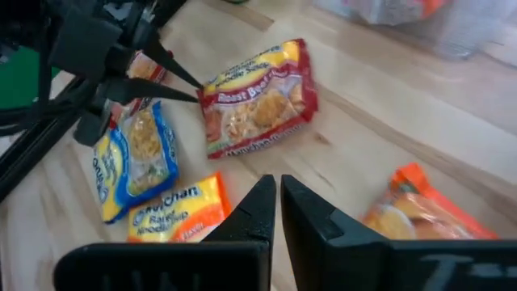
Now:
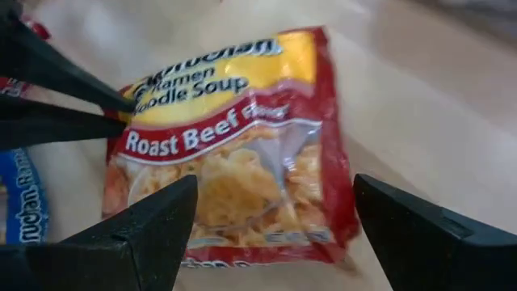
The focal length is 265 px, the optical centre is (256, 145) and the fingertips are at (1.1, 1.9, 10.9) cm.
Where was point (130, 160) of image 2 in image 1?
[221, 105]
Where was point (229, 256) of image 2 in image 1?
[268, 134]
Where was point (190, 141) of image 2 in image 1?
[251, 92]
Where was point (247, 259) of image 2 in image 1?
[276, 132]
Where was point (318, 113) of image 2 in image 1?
[301, 72]
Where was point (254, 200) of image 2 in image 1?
[277, 105]
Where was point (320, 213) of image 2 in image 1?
[301, 104]
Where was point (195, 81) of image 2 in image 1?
[246, 67]
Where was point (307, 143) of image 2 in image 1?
[296, 83]
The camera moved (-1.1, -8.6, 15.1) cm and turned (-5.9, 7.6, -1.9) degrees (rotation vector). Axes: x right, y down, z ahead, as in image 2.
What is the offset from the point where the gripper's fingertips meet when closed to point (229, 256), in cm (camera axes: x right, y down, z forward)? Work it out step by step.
In image 1: (268, 134)
Lens distortion: small
Without the rotation = (268, 134) rotated by (5.9, -7.6, 1.9) degrees = (234, 106)
Shift in y = 106 - 256 = -150 px
Pixels from centre = 106 - 145 = -39 px
Depth = (focal length * move down - pixels from centre * move ahead) / shift = (265 * (-8.6) - (-39) * 15.1) / (-150) = (-2279 - (-588.9)) / (-150) = -1690.1 / (-150) = 11.3 cm
Right of the camera = (x - centre x) * depth / focal length = (229 - 256) * 11.3 / 265 = -1.2 cm
Down from the camera = (y - centre y) * depth / focal length = (256 - 145) * 11.3 / 265 = 4.7 cm
From the fingertips = (right, down, depth) - fingertips = (-1.2, 4.7, 11.3) - (1.1, 1.9, 10.9) = (-2.3, 2.8, 0.4) cm
Between the fingers? no
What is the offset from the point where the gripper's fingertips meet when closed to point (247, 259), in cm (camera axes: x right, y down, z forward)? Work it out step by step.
In image 1: (276, 132)
Lens distortion: small
Without the rotation = (276, 132) rotated by (5.9, -7.6, 1.9) degrees = (242, 105)
Shift in y = 105 - 259 = -154 px
Pixels from centre = 105 - 145 = -40 px
Depth = (focal length * move down - pixels from centre * move ahead) / shift = (265 * (-8.6) - (-40) * 15.1) / (-154) = (-2279 - (-604)) / (-154) = -1675 / (-154) = 10.9 cm
Right of the camera = (x - centre x) * depth / focal length = (247 - 256) * 10.9 / 265 = -0.4 cm
Down from the camera = (y - centre y) * depth / focal length = (259 - 145) * 10.9 / 265 = 4.7 cm
From the fingertips = (right, down, depth) - fingertips = (-0.4, 4.7, 10.9) - (1.1, 1.9, 10.9) = (-1.5, 2.8, 0.0) cm
Between the fingers? no
